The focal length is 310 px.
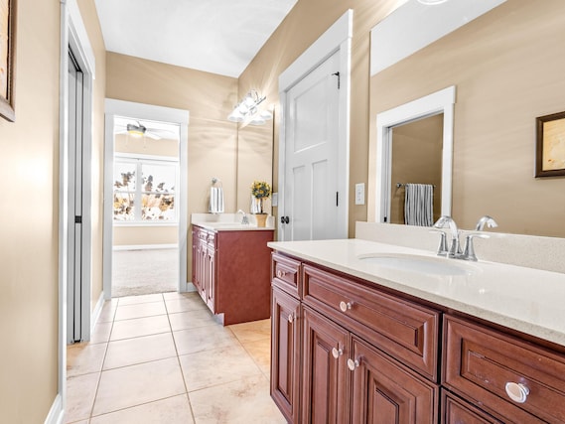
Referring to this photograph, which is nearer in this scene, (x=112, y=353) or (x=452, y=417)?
(x=452, y=417)

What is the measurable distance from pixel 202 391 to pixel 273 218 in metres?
1.57

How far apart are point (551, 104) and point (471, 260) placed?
1.82 feet

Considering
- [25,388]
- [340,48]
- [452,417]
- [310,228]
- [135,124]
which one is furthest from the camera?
[135,124]

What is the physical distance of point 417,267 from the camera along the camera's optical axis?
4.02 feet

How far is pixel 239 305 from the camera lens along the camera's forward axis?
2671 mm

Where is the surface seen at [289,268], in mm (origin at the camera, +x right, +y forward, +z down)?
(33, 1385, 256)

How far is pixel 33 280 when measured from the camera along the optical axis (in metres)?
1.20

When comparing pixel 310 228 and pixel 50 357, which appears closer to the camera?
pixel 50 357

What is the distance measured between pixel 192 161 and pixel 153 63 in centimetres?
118

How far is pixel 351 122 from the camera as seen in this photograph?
1851mm

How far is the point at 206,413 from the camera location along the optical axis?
5.02 feet

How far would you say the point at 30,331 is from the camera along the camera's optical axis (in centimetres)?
116

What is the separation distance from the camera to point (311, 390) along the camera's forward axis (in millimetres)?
1193

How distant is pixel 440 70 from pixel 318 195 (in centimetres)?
110

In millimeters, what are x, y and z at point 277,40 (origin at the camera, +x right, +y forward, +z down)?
(-43, 2823, -1585)

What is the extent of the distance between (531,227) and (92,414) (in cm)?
207

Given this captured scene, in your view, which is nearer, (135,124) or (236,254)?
(236,254)

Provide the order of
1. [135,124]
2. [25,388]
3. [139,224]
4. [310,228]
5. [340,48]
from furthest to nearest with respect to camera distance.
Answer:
[139,224]
[135,124]
[310,228]
[340,48]
[25,388]

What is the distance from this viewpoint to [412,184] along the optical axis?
1.46m

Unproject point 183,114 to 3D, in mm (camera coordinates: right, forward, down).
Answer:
(-1175, 3644, -1155)

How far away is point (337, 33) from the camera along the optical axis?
6.33 ft

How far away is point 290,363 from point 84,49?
238 cm
